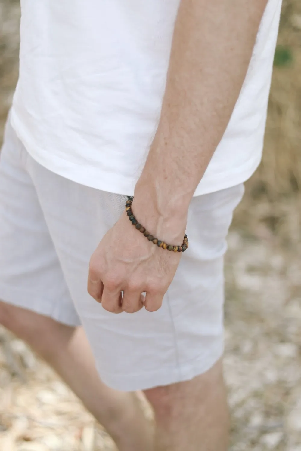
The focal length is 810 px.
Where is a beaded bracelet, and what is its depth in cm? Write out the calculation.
Position in the image: (150, 236)
Edge pixels: (125, 210), (184, 251)
Size in pixels = √((184 - 125)² + (251 - 210)²) = 72 px
Actual size ≈ 7.2 cm
Depth = focal length × actual size / size in pixels = 810 × 7.2 / 72 = 81.0 cm
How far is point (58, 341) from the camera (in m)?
1.116
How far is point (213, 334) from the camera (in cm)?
97.1
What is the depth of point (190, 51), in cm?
75.1
